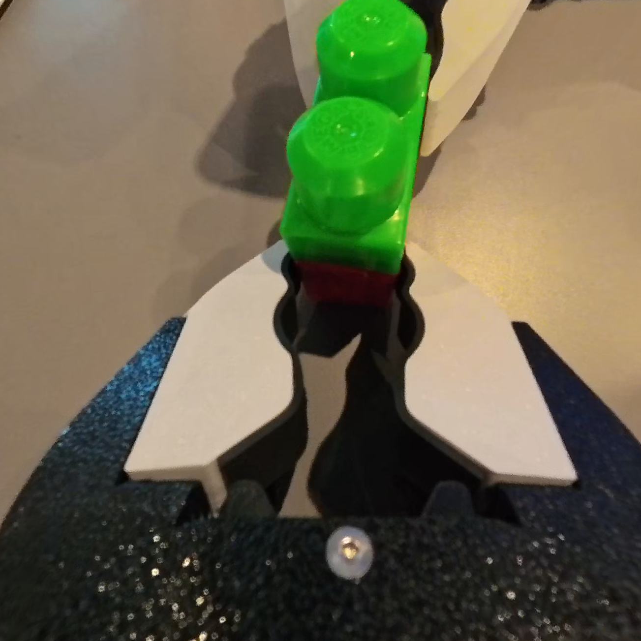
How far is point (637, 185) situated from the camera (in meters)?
0.15

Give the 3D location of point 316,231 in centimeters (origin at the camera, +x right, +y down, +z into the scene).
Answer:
(-0.1, -2.2, 9.5)

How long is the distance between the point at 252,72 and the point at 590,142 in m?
0.16

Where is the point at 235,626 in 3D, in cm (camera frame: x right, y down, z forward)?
(-0.9, 3.3, 4.8)

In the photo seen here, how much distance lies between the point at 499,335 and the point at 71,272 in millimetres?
156

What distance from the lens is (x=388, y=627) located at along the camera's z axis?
4.7 cm

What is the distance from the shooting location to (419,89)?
3.93 inches

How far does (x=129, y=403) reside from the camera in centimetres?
7.8

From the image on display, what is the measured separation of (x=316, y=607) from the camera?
0.05 metres

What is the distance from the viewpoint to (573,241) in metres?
0.15

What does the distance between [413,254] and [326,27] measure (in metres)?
0.06

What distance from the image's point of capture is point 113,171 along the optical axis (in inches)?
6.68

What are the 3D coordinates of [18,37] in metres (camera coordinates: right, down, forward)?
(-0.148, -0.141, 0.190)

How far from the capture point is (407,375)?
8.0 cm

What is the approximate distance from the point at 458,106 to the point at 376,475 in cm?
12.7

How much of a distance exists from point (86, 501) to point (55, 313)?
0.383ft

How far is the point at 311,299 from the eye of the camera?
0.493 ft
